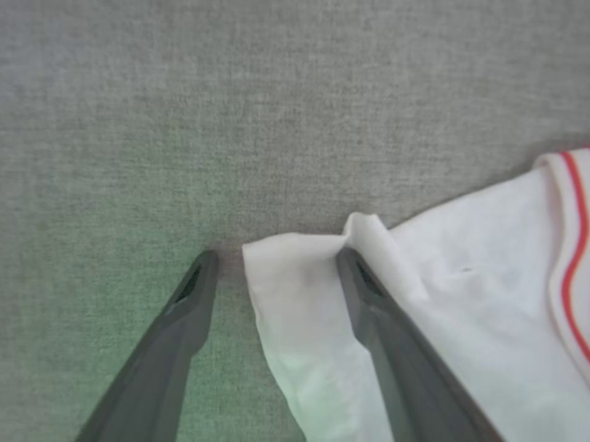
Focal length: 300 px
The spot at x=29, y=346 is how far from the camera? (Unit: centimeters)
9.8 cm
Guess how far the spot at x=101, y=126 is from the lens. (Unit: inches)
3.6 in
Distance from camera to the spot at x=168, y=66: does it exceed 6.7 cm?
Yep
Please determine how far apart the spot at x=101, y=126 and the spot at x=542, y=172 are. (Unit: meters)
0.156 m
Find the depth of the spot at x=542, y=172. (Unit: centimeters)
11.3 cm
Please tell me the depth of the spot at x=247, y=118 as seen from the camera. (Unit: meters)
0.097 m
